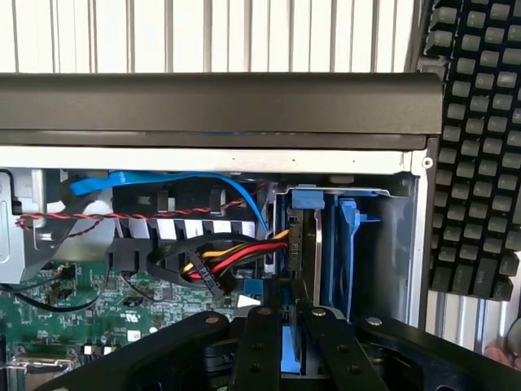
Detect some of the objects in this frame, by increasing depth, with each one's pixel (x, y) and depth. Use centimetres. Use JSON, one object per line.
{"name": "black keyboard", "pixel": [475, 46], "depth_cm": 26.8}
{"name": "green motherboard", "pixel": [120, 317], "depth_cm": 32.9}

